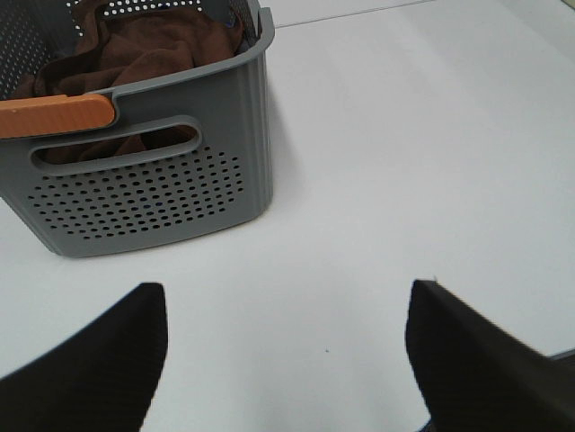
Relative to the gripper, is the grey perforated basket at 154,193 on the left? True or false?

True.

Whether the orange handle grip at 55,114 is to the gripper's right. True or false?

False.

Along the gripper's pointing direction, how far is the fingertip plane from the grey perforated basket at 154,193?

10.0in.

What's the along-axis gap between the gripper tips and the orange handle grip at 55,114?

7.2in.

